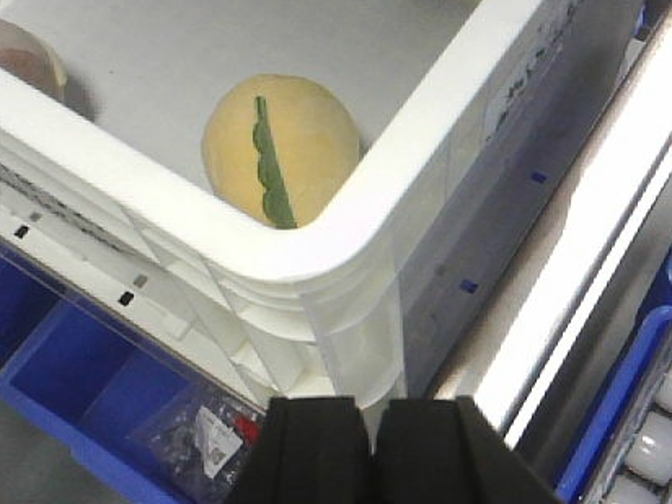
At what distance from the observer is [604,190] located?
0.397m

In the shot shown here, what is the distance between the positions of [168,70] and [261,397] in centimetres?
21.3

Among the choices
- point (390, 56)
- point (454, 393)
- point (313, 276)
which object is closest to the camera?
point (313, 276)

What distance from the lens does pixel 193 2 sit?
487 mm

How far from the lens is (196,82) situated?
1.520 ft

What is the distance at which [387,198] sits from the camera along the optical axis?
199mm

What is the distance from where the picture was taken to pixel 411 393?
368 millimetres

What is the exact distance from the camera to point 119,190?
0.671 ft

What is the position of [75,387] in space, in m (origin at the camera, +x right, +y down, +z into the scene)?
(-0.265, 0.139, 0.845)

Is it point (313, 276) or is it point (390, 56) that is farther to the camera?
point (390, 56)

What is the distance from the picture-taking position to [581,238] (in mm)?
390

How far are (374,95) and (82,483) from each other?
2.713 ft

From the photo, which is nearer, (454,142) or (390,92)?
(454,142)

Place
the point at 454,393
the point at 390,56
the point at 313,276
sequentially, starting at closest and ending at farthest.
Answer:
the point at 313,276 → the point at 454,393 → the point at 390,56

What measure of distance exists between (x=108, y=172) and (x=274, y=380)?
0.420 ft

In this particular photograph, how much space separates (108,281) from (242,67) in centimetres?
16.2

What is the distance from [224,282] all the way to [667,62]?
0.314m

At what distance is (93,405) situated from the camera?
84.1cm

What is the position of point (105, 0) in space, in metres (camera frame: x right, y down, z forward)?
(-0.138, -0.151, 0.494)

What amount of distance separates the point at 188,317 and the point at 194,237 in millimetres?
149

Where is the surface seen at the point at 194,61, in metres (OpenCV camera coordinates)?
(-0.081, -0.110, 0.469)

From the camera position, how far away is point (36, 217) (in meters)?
0.369

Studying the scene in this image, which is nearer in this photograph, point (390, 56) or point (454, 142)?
point (454, 142)
